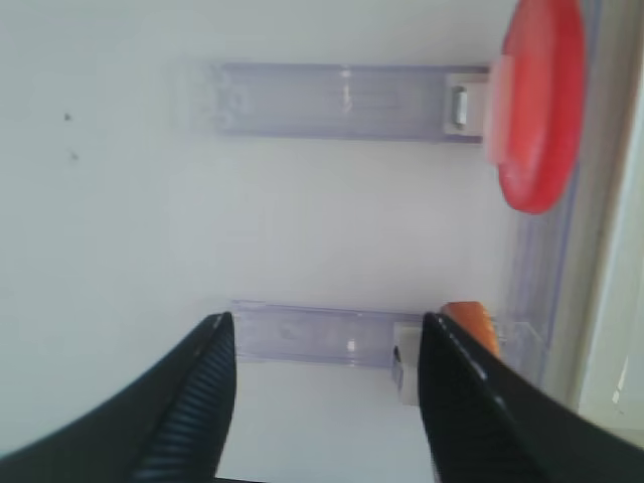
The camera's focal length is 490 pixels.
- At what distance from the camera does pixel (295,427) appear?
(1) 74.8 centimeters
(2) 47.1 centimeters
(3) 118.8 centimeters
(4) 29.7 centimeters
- (4) 29.7 centimeters
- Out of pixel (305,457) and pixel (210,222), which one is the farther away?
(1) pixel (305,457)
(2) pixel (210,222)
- (1) pixel (305,457)
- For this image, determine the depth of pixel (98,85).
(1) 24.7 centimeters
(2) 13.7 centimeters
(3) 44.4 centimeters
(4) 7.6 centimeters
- (1) 24.7 centimeters
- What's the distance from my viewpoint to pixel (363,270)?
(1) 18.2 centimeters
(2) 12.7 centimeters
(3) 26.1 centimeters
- (3) 26.1 centimeters
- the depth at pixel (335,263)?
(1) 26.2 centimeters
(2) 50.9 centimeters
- (1) 26.2 centimeters
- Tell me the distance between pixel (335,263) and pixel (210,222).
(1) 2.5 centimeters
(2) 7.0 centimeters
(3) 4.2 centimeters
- (2) 7.0 centimeters
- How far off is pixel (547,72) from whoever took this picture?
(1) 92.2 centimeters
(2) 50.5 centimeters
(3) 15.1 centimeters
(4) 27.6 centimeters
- (3) 15.1 centimeters
